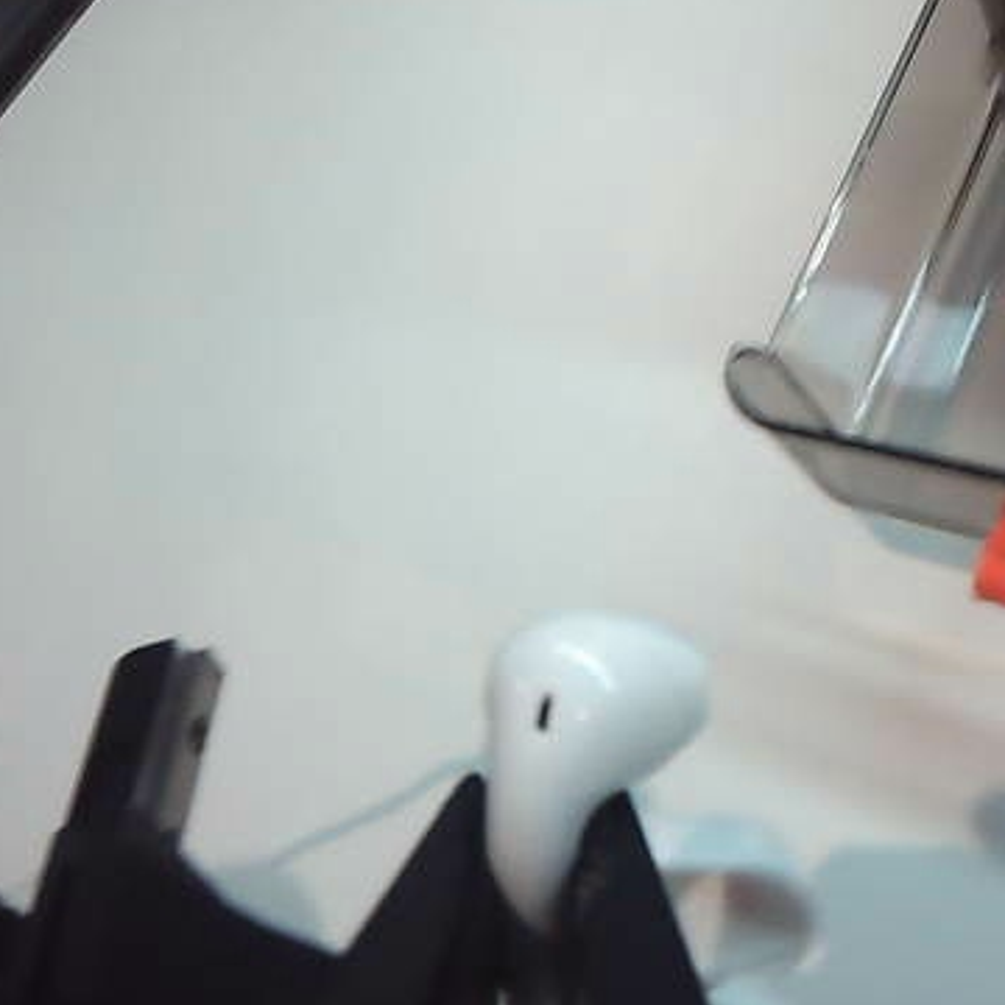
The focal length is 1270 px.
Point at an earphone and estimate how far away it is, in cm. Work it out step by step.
Pixel: (598, 696)
Opposite edges: (486, 841), (647, 624)
Apparent size = sqrt((647 - 486)^2 + (841 - 624)^2) = 270 px
Actual size ≈ 1.9 cm
Depth = focal length * actual size / apparent size = 1270 * 1.9 / 270 = 8.9 cm
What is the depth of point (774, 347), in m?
0.26
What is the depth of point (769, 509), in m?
0.35
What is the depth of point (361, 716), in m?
0.38
